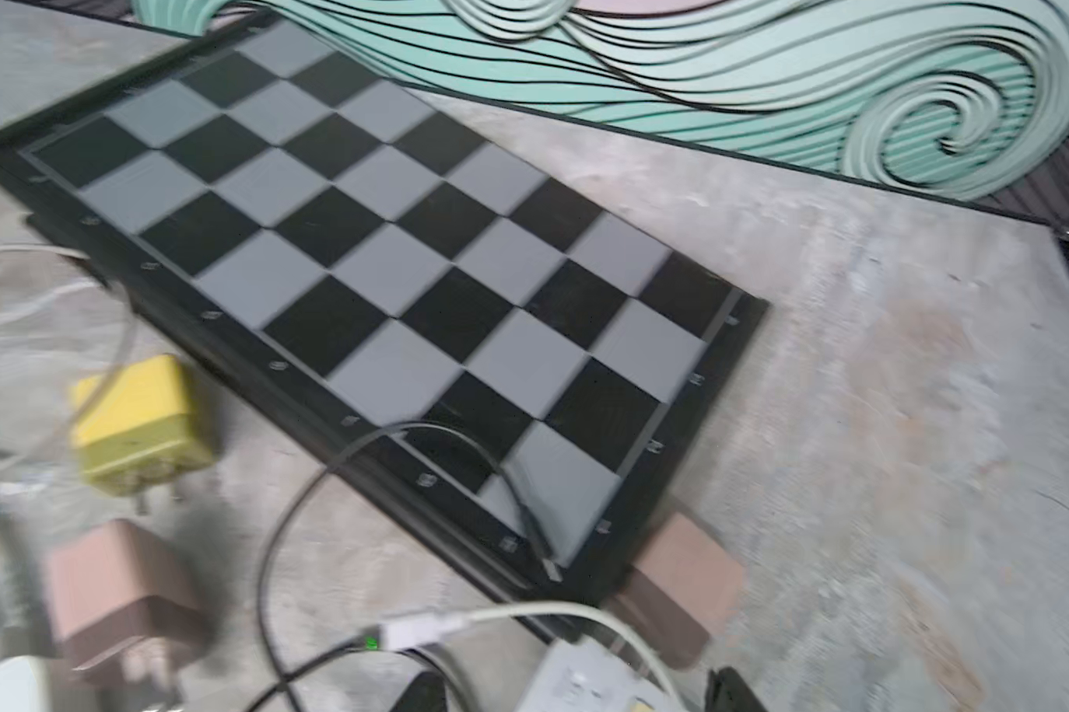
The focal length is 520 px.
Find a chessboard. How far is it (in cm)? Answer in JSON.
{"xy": [361, 260], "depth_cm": 24.7}
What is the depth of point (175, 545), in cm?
21.3
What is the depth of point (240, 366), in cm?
21.4
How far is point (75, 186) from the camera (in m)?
0.245
